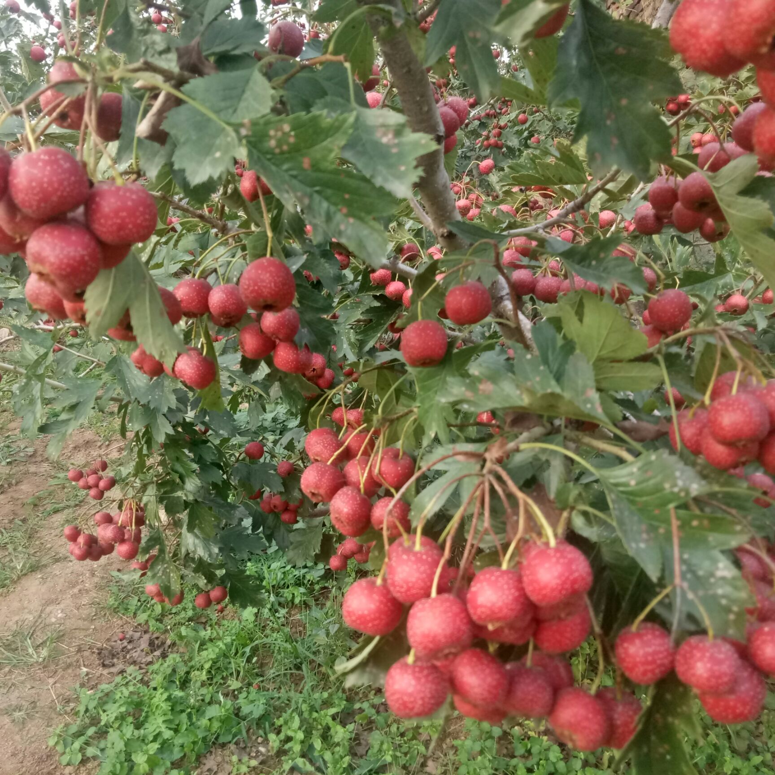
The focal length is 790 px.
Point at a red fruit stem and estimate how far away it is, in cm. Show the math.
Pixel: (452, 535)
Edges: (431, 596), (479, 482)
Size in pixels = √((479 − 431)² + (596 − 482)²) = 124 px
True size ≈ 3.9 cm
Depth = focal length × true size ÷ size in pixels = 790 × 3.9 ÷ 124 = 24.8 cm
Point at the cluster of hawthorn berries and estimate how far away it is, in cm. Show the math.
Pixel: (491, 623)
Edges: (356, 581), (640, 707)
Size in pixels = √((640 − 356)² + (707 − 581)²) = 311 px
True size ≈ 9.5 cm
Depth = focal length × true size ÷ size in pixels = 790 × 9.5 ÷ 311 = 24.1 cm
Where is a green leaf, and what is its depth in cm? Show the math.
Pixel: (321, 180)
Edges: (266, 119), (387, 250)
Size in pixels = √((387 − 266)² + (250 − 119)²) = 178 px
True size ≈ 5.8 cm
Depth = focal length × true size ÷ size in pixels = 790 × 5.8 ÷ 178 = 25.7 cm
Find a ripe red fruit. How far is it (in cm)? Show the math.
Pixel: (47, 183)
Edges: (8, 180), (88, 185)
Size in pixels = √((88 − 8)² + (185 − 180)²) = 80 px
True size ≈ 2.3 cm
Depth = focal length × true size ÷ size in pixels = 790 × 2.3 ÷ 80 = 22.7 cm
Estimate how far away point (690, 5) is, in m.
0.207
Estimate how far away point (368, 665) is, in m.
0.274
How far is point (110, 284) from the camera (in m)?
0.268
